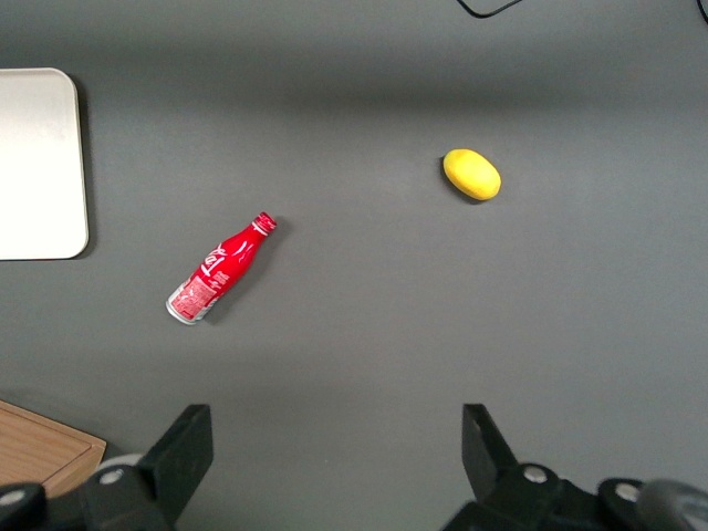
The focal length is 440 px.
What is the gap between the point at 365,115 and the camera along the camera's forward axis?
0.57m

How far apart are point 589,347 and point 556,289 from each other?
0.10 meters

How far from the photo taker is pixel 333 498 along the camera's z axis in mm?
636

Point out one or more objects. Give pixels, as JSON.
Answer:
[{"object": "tray", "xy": [39, 166]}]

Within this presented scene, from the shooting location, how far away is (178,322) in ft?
1.97

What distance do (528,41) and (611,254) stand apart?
0.30 meters

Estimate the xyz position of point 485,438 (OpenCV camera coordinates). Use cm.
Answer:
(3.4, 4.8, 11.9)

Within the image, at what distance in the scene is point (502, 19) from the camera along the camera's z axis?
561 millimetres

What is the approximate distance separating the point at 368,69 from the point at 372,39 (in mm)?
36

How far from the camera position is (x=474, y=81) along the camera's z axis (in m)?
0.57

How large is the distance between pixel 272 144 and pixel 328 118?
0.261 feet

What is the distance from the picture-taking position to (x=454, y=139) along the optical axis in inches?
22.66

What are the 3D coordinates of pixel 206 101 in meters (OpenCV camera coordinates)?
(-0.198, -0.207, 0.566)

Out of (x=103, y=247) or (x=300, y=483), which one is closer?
(x=103, y=247)

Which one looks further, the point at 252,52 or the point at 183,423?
the point at 252,52

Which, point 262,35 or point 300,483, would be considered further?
point 300,483

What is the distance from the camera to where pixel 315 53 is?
1.844 feet

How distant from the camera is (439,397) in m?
0.62
